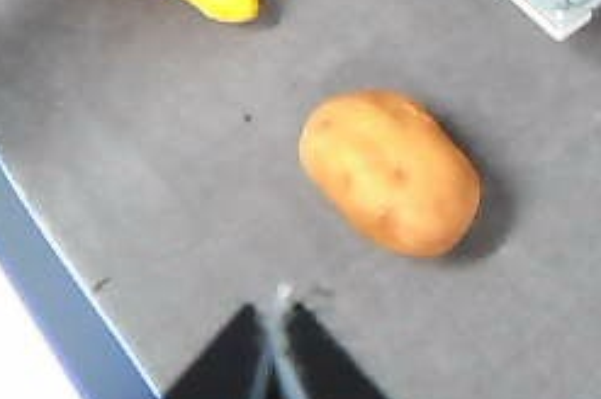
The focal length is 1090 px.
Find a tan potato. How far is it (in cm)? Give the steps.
Pixel: (380, 156)
Edges: (329, 100), (457, 243)
Size in the image = sqrt((457 - 329)^2 + (243 - 100)^2) = 192 px
Physical size: about 8.8 cm
Distance = focal length * physical size / size in the image = 1090 * 8.8 / 192 = 50.0 cm
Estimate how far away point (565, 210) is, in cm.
51.4
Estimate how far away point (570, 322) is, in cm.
49.1
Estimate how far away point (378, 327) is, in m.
0.510
